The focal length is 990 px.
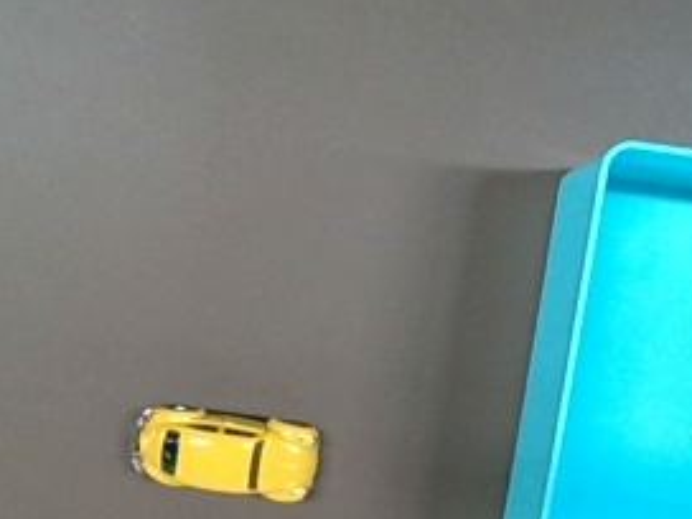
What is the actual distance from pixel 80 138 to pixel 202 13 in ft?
0.331

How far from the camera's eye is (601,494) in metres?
0.611

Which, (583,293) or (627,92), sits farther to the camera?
(627,92)

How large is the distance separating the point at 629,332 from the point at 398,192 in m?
0.165

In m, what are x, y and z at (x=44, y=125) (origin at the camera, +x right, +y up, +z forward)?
(-0.176, 0.077, 0.573)

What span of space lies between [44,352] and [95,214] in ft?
0.289

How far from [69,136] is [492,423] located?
1.003 ft

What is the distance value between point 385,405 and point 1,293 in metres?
0.240

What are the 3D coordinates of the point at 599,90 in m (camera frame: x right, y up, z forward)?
(0.148, 0.098, 0.598)

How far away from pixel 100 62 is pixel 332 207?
15.8cm

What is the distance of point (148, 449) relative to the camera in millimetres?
562

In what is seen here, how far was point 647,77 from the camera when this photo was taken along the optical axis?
23.64 inches

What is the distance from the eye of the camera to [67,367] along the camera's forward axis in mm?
581

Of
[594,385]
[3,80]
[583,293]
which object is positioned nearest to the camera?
[583,293]

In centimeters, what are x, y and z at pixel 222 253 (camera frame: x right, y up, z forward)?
(-7.4, 0.3, 58.5)

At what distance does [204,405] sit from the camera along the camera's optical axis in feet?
1.933

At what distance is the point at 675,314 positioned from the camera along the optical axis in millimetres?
608

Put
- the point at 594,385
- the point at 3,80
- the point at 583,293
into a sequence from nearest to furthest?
1. the point at 583,293
2. the point at 3,80
3. the point at 594,385

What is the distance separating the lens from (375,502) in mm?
601

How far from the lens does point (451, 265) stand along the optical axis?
0.597 metres

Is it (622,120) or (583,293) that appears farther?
(622,120)

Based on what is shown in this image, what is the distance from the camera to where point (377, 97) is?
0.588m
